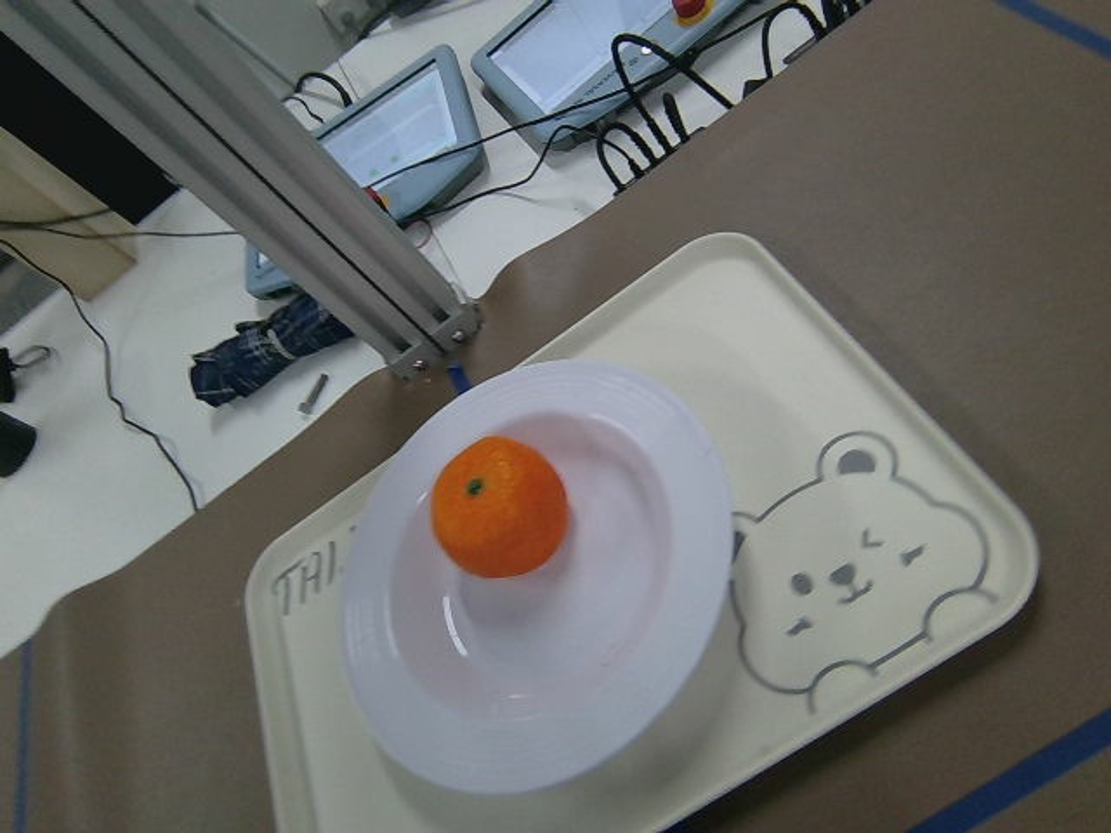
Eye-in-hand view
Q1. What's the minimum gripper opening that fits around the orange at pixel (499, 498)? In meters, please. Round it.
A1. 0.07 meters

